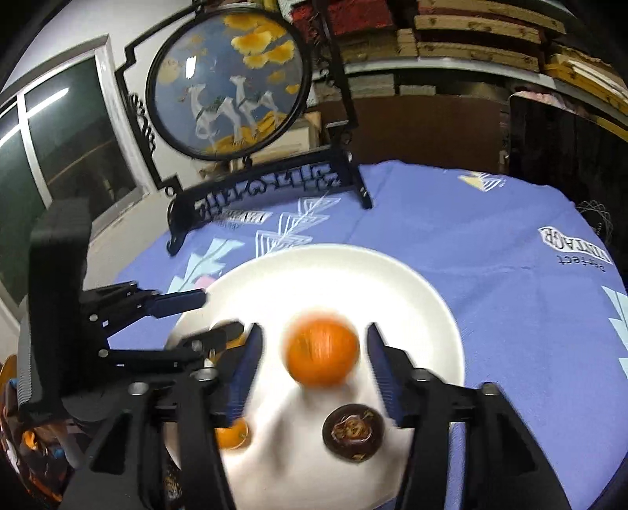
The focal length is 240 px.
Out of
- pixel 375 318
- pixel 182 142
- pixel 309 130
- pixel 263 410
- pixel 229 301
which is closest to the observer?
pixel 263 410

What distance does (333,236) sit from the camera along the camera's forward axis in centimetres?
33.4

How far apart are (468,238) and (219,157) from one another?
418 millimetres

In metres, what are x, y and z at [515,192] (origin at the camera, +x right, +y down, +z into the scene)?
(0.371, -0.139, 0.316)

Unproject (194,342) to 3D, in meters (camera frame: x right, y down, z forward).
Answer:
(-0.076, 0.047, 0.133)

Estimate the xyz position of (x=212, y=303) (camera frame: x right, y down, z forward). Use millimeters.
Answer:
(-110, 39, 241)

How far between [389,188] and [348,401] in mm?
366

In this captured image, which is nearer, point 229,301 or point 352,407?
point 352,407

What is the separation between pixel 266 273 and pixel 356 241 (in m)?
0.126

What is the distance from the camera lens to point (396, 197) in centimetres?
38.2

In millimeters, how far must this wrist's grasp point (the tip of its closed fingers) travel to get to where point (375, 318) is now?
94

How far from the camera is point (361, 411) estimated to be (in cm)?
13.2

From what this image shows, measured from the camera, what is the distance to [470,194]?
1.121ft

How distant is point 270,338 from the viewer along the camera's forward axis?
21.8 cm

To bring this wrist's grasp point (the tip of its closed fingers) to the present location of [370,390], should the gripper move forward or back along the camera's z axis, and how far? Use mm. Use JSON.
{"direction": "forward", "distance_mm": 32}

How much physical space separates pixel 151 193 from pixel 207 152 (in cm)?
102.6

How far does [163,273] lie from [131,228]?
99.9 cm

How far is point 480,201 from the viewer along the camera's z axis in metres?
0.320

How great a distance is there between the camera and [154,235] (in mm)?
1136

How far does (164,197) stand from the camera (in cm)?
114.8

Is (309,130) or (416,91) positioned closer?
(416,91)

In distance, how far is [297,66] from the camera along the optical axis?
0.286m

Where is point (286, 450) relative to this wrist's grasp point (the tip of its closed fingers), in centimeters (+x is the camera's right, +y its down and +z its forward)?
(-2.2, 9.6, 0.7)

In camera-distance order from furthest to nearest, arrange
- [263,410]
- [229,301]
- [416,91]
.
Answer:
[416,91]
[229,301]
[263,410]

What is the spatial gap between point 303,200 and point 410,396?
0.421 m

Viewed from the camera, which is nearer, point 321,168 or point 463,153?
point 321,168

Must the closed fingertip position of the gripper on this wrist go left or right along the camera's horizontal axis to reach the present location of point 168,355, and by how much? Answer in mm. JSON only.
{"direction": "left", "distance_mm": 82}
